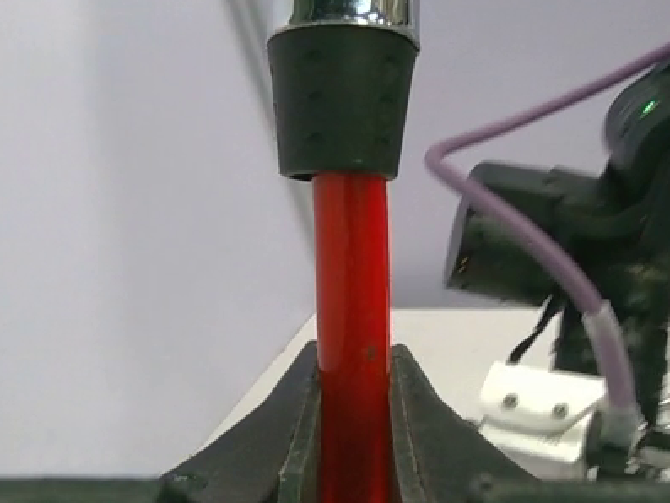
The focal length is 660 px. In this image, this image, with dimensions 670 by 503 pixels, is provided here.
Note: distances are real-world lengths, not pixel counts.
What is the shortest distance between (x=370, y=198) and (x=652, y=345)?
0.26 m

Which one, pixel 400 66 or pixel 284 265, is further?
pixel 284 265

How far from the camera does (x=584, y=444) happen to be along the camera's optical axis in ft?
0.76

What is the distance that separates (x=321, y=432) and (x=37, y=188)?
0.56 metres

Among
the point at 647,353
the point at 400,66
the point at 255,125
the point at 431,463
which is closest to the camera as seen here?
the point at 431,463

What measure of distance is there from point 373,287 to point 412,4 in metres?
0.04

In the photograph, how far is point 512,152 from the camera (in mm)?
776

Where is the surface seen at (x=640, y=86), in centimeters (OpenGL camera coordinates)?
(15.1, 8.2, -31.8)

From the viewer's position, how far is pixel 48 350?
599mm

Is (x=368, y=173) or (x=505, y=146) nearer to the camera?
(x=368, y=173)

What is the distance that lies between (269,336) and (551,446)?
0.67 m

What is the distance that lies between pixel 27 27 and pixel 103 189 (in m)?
0.16

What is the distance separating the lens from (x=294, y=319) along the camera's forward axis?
36.35 inches

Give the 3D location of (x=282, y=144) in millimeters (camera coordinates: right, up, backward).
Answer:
(-8, 17, -106)

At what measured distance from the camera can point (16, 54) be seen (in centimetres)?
58.2

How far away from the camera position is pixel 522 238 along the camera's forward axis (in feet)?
1.00

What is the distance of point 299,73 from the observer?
0.10 meters

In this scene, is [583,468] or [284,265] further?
[284,265]

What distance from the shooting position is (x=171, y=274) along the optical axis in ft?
2.39

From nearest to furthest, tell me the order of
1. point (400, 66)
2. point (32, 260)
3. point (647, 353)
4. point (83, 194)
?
1. point (400, 66)
2. point (647, 353)
3. point (32, 260)
4. point (83, 194)

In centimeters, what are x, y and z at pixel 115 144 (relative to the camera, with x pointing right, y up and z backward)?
(-21.8, 10.6, -66.9)

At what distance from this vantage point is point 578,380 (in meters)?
0.25

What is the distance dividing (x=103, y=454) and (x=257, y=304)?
27.8 centimetres
